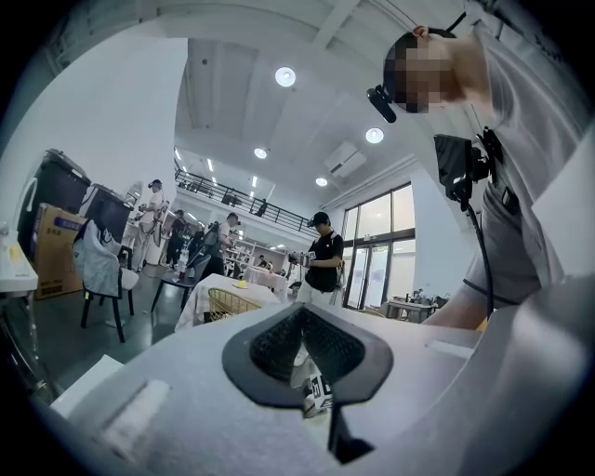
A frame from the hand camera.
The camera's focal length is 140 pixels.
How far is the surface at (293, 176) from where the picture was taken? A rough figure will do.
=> That's 6.4 m.
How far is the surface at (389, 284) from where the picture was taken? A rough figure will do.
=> That's 3.6 m.
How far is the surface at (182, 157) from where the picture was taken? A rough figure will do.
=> That's 5.6 m.
